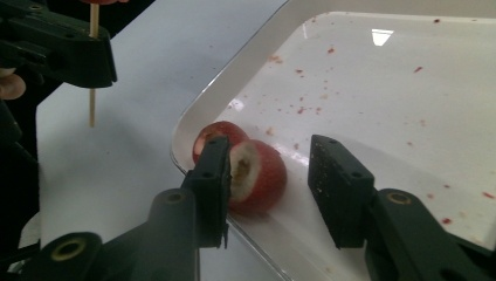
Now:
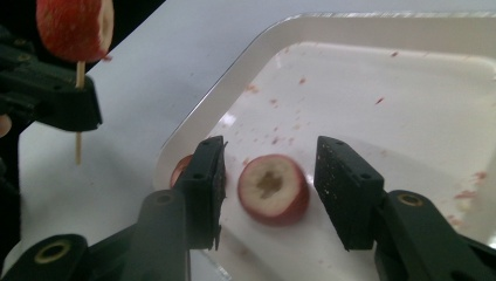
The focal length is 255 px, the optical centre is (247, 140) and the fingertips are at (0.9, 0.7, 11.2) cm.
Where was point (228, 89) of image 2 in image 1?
[251, 59]
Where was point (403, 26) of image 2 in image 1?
out of view
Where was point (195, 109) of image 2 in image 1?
[213, 81]
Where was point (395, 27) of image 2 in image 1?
out of view
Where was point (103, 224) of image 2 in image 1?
[119, 196]
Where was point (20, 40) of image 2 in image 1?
out of view
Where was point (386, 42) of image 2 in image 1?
[427, 9]
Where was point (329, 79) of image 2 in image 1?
[360, 48]
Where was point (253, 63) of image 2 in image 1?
[277, 33]
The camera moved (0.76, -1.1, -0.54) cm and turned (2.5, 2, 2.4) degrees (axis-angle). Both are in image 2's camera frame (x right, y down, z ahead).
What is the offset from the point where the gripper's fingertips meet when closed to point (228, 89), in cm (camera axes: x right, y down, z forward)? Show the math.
Same point in image 1: (251, 59)
Lens distortion: small
Without the rotation = (251, 59) rotated by (-2.5, -2, -2.4) degrees = (239, 71)
Parallax in y = 71 - 89 = -18 px
Pixels from centre = 71 - 140 = -69 px
Depth = (focal length * move down - pixels from centre * move ahead) / parallax = (255 * (-1.1) - (-69) * (-0.54)) / (-18) = (-280.5 - 37.26) / (-18) = -317.76 / (-18) = 17.7 cm
Right of the camera = (x - centre x) * depth / focal length = (228 - 247) * 17.7 / 255 = -1.3 cm
Down from the camera = (y - centre y) * depth / focal length = (89 - 140) * 17.7 / 255 = -3.5 cm
From the fingertips = (right, down, depth) - fingertips = (-1.3, -3.5, 17.7) - (0.9, 0.7, 11.2) = (-2.2, -4.2, 6.5) cm
Between the fingers? no
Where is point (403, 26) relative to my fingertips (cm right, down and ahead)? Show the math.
Same point in image 1: out of view, so can't triangulate
Depth: about 13.1 cm
Right of the camera = (x - centre x) * depth / focal length = (403 - 247) * 13.1 / 255 = 8.0 cm
Down from the camera = (y - centre y) * depth / focal length = (26 - 140) * 13.1 / 255 = -5.9 cm
From the fingertips = (right, down, depth) - fingertips = (8.0, -5.9, 13.1) - (0.9, 0.7, 11.2) = (7.1, -6.6, 1.9) cm
Between the fingers? no
